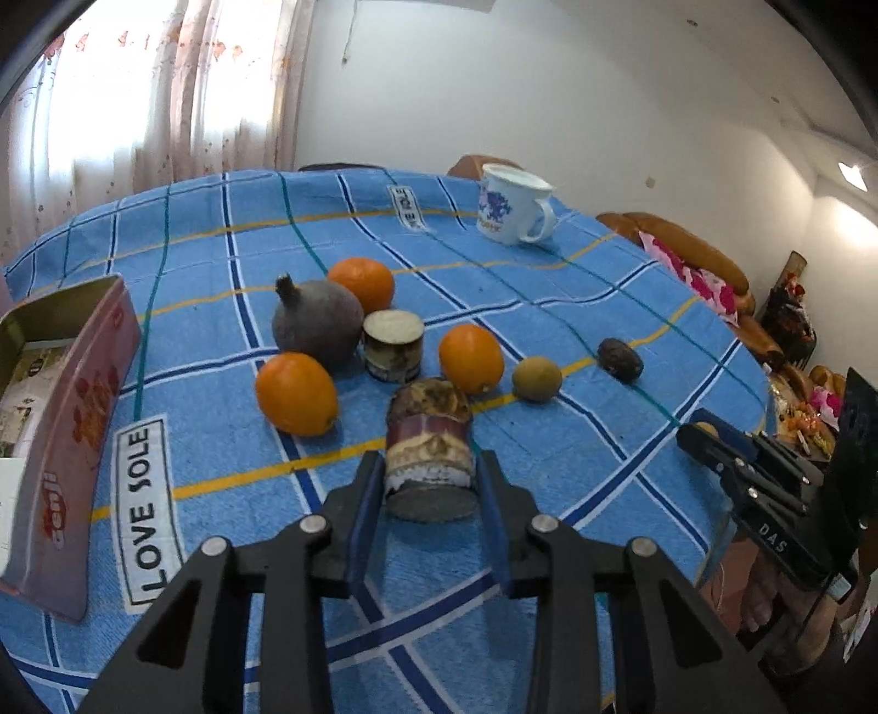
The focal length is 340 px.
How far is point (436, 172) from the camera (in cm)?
215.8
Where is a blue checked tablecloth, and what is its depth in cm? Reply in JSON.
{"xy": [219, 263], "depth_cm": 25.5}
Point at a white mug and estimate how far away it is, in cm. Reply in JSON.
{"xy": [513, 204], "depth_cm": 38.6}
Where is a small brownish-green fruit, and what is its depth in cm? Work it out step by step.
Location: (536, 378)
Edges: (537, 356), (537, 403)
Size in pixels = 403 - 356 = 47 px
Actual size ~ 2.7 cm
Depth = focal length * actual size / size in pixels = 340 * 2.7 / 47 = 19.5 cm
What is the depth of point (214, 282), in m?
0.23
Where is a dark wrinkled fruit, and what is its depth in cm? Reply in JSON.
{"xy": [620, 359], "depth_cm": 21.8}
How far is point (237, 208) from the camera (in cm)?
31.5
